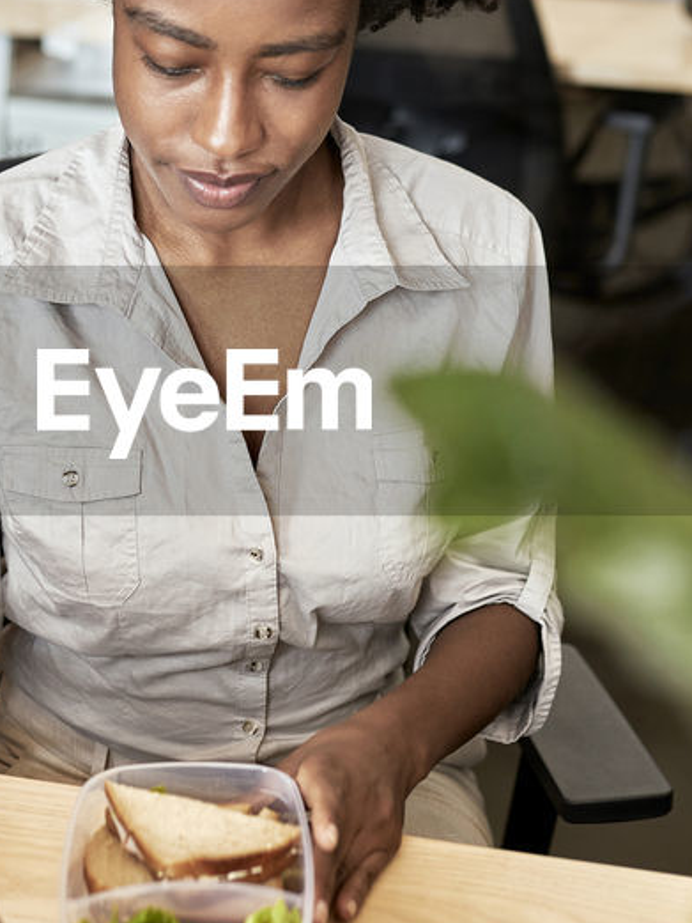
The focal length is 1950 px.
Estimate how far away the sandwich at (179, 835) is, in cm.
97.9
